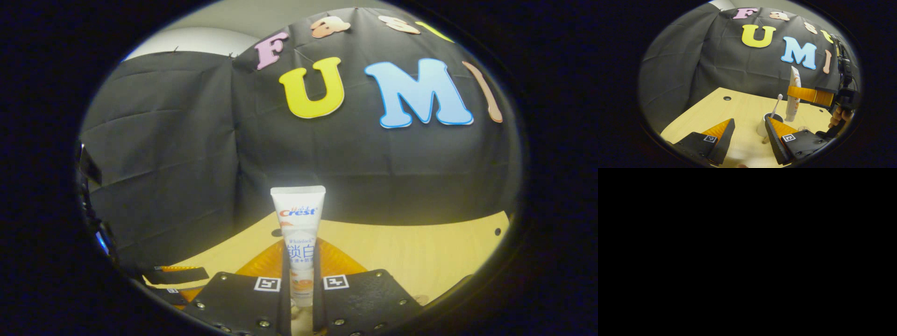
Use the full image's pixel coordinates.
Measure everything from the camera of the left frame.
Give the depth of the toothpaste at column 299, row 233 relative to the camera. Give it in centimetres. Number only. 11.1
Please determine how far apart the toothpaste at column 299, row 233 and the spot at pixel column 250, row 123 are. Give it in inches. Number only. 34.1
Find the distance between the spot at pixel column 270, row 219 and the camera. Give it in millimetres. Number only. 614
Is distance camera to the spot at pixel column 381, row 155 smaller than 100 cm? Yes
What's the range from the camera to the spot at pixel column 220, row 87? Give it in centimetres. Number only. 81.8
